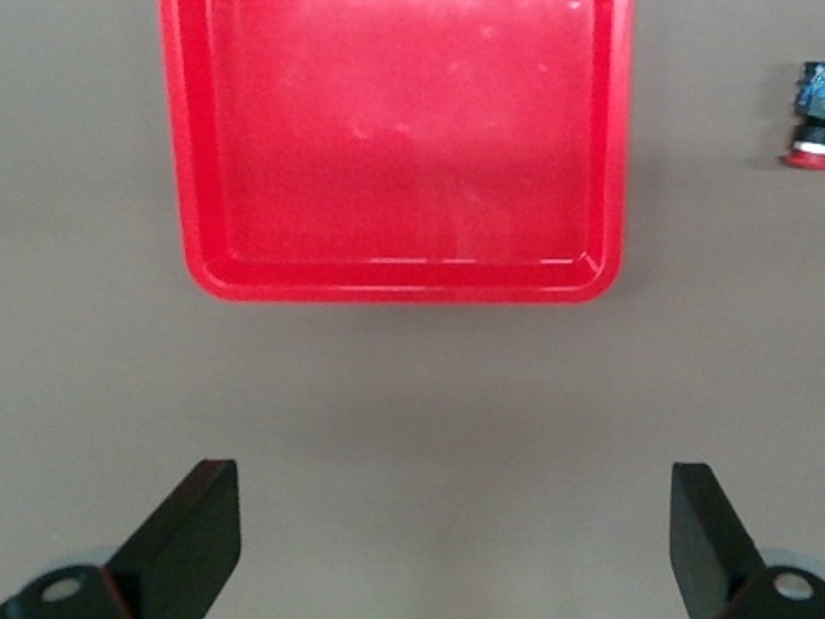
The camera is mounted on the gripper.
The planar move that aligns the end effector with the red tray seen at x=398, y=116 is 3in left and 4in up.
The photo places the red tray at a depth of 22in.
